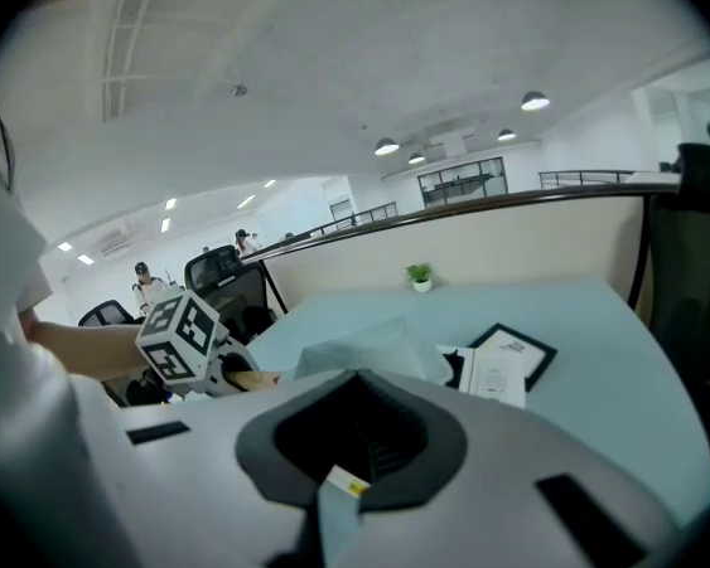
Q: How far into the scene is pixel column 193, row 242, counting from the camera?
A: 475.7 centimeters
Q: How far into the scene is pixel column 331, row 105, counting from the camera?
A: 281.8 centimeters
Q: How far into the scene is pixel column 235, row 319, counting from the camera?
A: 99.1 centimeters
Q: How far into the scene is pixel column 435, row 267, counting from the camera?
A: 66.0 centimeters
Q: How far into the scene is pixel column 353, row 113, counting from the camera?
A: 324.9 centimeters
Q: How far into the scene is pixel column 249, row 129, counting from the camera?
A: 231.3 centimeters
